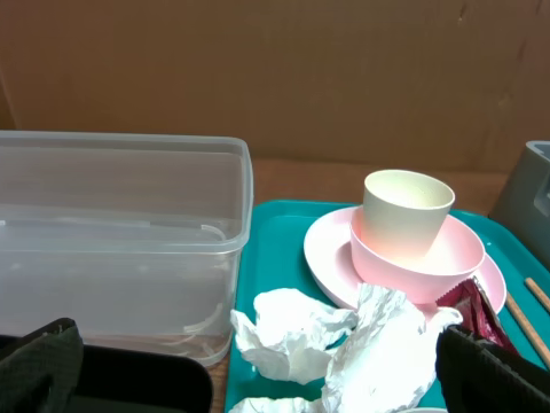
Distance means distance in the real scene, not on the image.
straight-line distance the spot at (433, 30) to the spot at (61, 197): 522 mm.
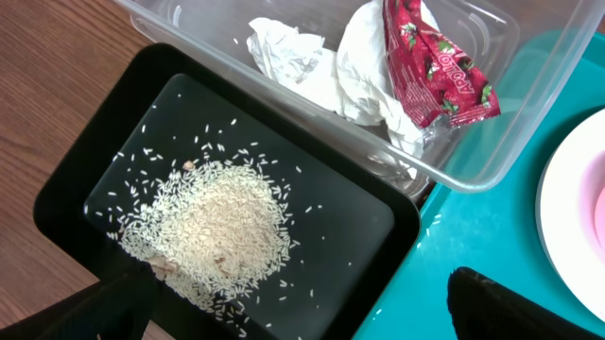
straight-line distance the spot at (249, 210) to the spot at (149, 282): 180 mm.
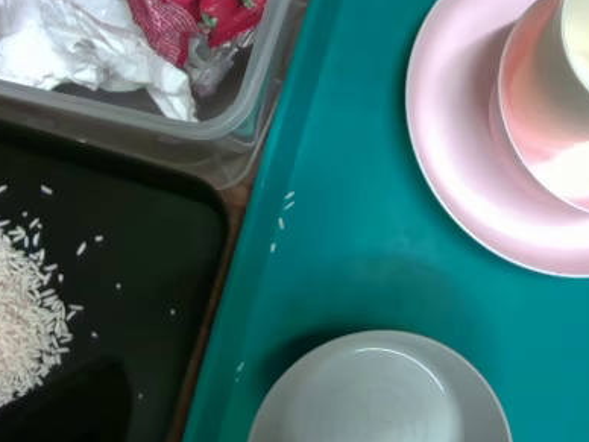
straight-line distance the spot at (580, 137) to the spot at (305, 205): 142 mm.
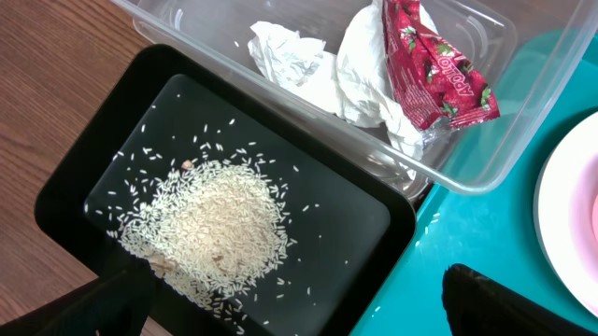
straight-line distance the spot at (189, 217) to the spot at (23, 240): 173 mm.
